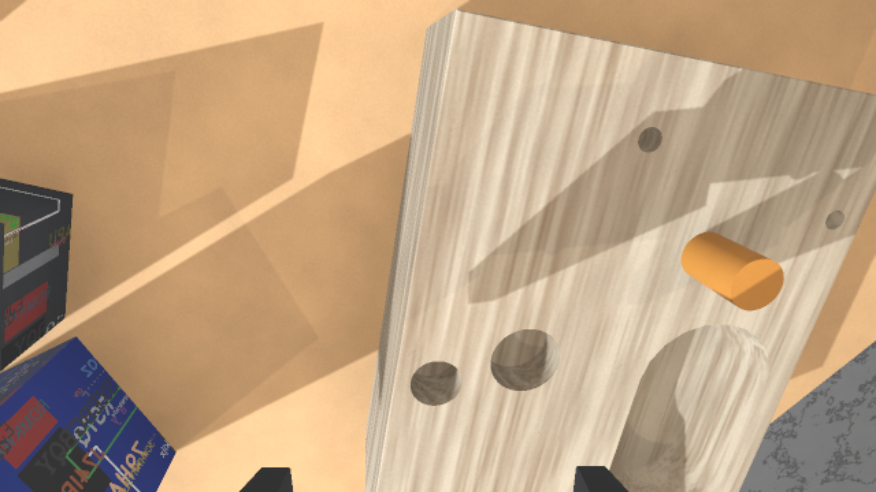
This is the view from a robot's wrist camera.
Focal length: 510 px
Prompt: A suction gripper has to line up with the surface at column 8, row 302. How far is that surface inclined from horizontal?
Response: 90°.

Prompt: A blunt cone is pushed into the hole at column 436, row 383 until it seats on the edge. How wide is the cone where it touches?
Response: 1.7cm.

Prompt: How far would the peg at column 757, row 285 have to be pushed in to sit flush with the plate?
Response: 2.3cm.

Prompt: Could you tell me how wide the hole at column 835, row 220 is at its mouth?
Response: 0.6cm.

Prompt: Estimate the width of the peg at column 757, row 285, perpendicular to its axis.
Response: 1.5cm.

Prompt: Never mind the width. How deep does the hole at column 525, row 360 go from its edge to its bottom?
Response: 1.5cm.

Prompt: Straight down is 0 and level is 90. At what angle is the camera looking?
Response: 21°.

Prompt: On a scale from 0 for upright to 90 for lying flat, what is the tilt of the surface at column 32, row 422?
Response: 0°.

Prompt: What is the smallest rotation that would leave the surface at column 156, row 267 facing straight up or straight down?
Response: 0°.

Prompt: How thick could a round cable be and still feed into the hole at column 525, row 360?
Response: 2.3cm.

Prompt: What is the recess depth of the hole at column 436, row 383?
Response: 1.7cm.

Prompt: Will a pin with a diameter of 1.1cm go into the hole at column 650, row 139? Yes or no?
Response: No.

